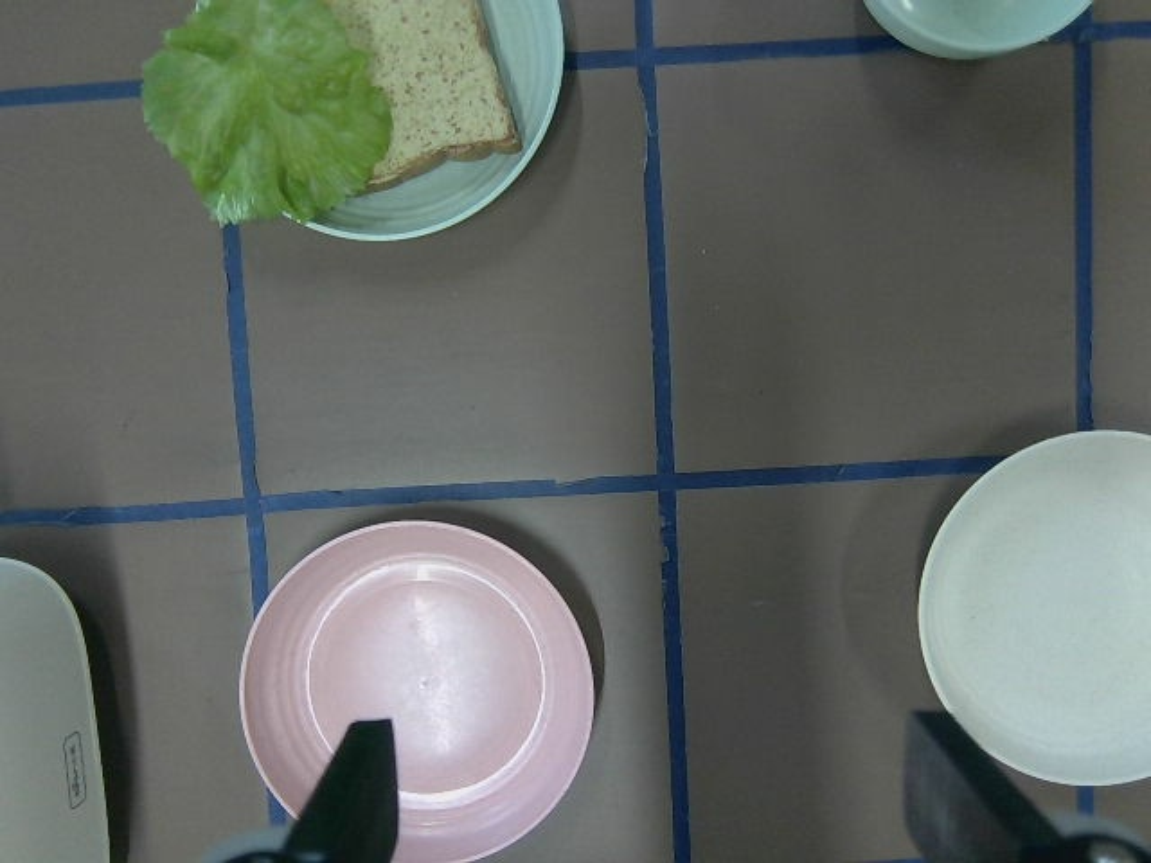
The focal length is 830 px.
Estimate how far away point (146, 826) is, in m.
0.510
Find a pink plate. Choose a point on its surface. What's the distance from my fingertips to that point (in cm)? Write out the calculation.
Where the fingertips would meet: pixel (645, 733), depth ≈ 16.0 cm
Pink plate: pixel (416, 684), depth ≈ 49.9 cm
Ahead = object depth - fingertip depth = 49.9 - 16.0 = 33.9 cm
Right of the fingertips ≈ -11.0 cm
Down from the fingertips ≈ 9.2 cm
Straight-line distance = √(ahead² + right² + down²) = √(33.9² + (-11.0)² + 9.2²) = 36.8 cm
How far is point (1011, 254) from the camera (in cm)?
47.9
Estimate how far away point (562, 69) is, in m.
0.474
